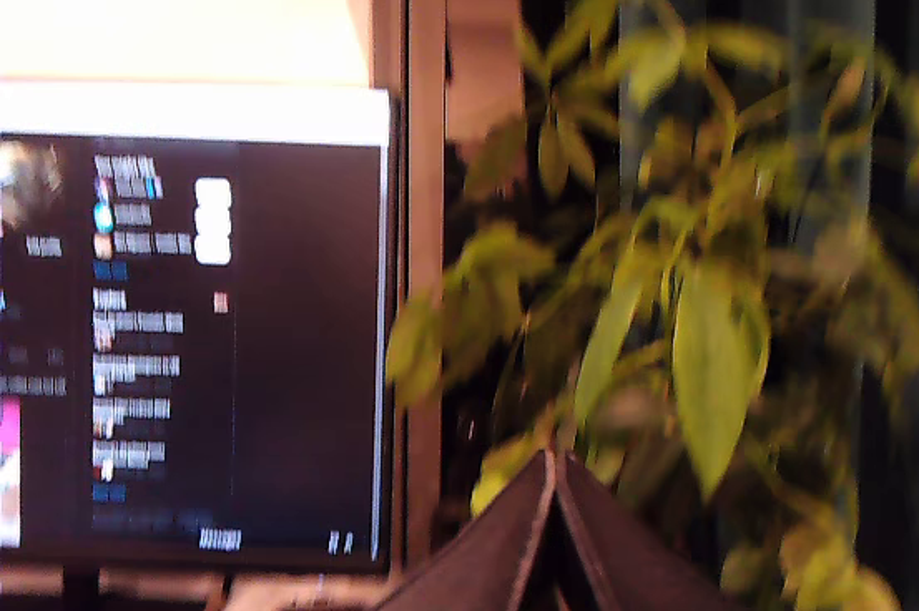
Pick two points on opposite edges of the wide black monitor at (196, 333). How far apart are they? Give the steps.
Physical span ≈ 31.8 cm
Edges: (195, 565), (198, 86)
Apparent span = √((198 − 195)² + (565 − 86)²) = 479 px
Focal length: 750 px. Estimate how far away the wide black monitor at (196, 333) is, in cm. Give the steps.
Depth = focal length × physical span ÷ apparent span = 750 × 31.8 ÷ 479 = 49.8 cm
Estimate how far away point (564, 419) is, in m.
0.503
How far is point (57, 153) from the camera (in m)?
0.495
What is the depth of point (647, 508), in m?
0.470
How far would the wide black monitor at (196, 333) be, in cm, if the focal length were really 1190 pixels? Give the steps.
Depth = focal length × physical span ÷ apparent span = 1190 × 31.8 ÷ 479 = 79.0 cm
